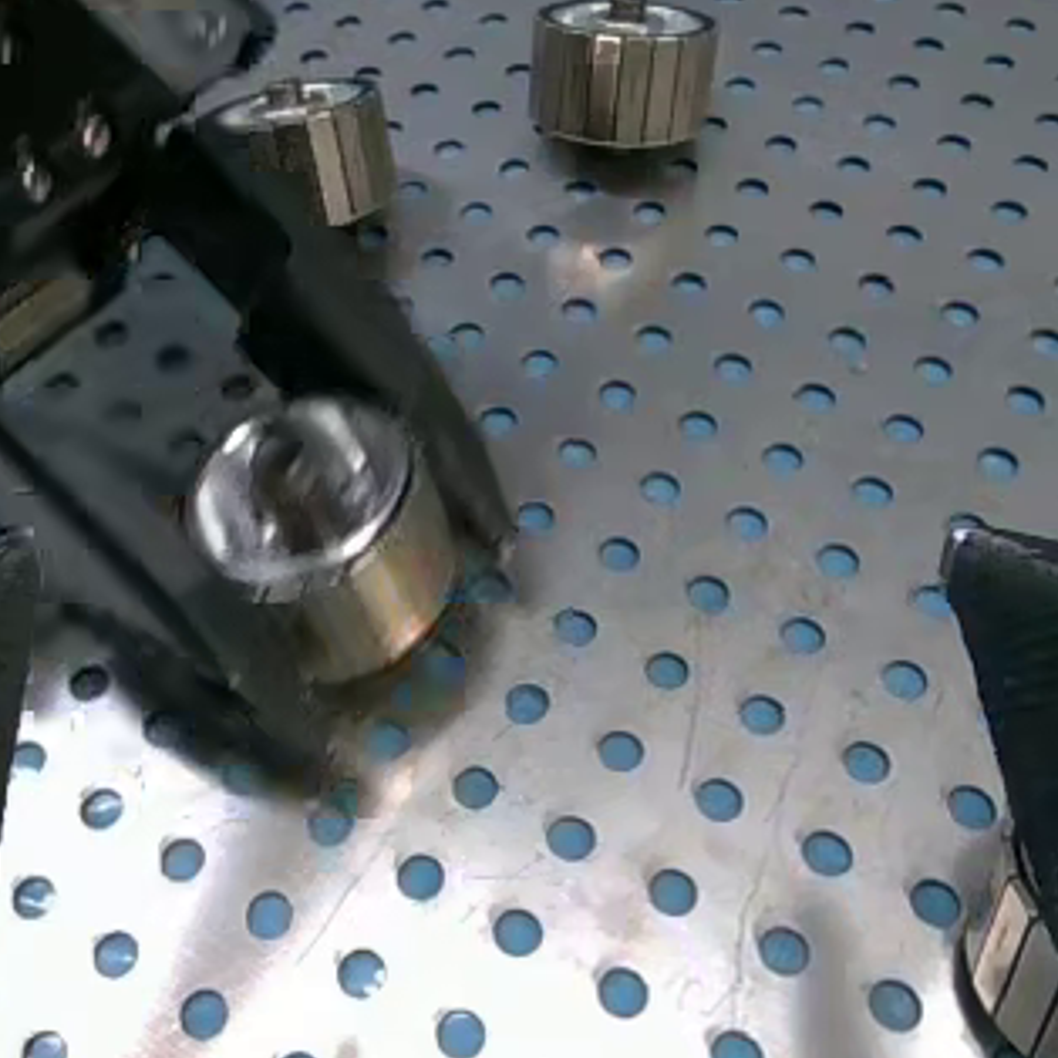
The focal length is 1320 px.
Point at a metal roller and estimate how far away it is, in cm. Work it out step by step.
Location: (621, 72)
Edges: (534, 70), (712, 70)
Apparent size = 712 - 534 = 178 px
Physical size ≈ 3.5 cm
Distance from the camera = focal length * physical size / apparent size = 1320 * 3.5 / 178 = 26.0 cm
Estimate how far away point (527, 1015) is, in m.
0.168
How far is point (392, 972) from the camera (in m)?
0.174
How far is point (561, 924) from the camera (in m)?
0.175
